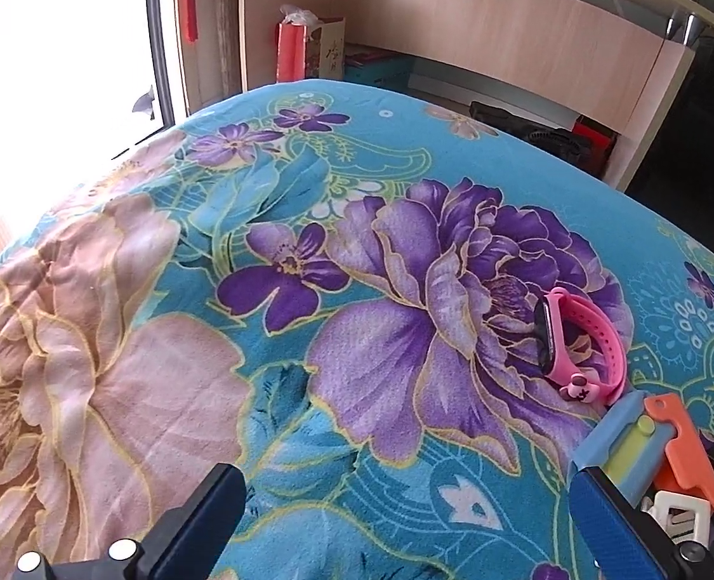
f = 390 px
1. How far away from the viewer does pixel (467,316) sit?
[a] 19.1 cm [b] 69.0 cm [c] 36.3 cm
a
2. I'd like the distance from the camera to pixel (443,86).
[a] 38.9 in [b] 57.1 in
b
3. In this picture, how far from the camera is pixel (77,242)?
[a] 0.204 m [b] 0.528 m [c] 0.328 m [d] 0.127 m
a
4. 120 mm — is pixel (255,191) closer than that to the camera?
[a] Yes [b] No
b
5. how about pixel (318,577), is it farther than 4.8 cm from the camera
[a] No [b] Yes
b
